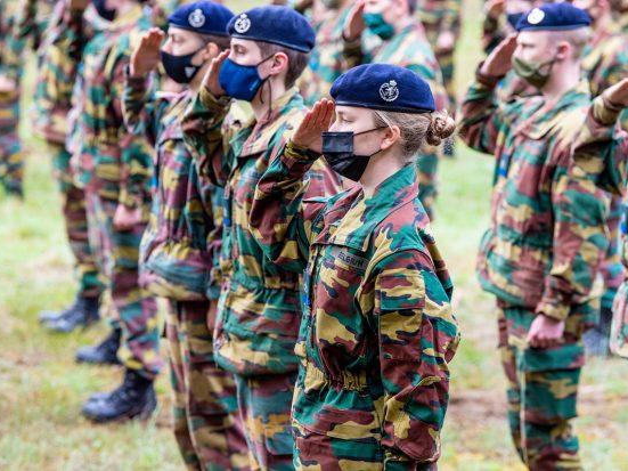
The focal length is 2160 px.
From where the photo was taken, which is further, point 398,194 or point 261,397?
point 261,397

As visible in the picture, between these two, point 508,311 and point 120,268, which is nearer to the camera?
point 508,311

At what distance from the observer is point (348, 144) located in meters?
6.93

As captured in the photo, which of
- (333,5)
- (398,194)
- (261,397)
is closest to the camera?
(398,194)

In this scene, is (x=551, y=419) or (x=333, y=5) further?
(x=333, y=5)

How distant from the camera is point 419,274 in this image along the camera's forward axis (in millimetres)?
6518

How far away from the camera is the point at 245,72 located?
8.70 m

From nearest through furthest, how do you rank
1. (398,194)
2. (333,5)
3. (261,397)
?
(398,194)
(261,397)
(333,5)

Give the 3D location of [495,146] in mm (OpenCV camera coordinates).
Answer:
(960, -471, 11448)

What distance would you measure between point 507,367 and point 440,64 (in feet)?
60.7

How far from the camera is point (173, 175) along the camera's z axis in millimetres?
10379

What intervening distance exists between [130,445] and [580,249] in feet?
11.9

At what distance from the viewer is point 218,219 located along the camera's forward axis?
10.00 meters

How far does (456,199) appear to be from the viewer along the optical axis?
2574 centimetres

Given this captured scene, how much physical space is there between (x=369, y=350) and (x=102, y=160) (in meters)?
7.41

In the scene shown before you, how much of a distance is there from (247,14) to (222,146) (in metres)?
0.84

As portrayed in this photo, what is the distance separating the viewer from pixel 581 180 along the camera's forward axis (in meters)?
10.0

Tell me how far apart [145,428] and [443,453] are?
1911 mm

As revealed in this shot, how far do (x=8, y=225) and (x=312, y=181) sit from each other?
15.3 m

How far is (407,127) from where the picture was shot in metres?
6.93

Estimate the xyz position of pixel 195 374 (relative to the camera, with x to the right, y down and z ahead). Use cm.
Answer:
(-56, 66, 1025)

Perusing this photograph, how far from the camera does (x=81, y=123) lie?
46.8 feet

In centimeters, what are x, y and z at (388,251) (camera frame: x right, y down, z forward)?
(22, 5, 656)
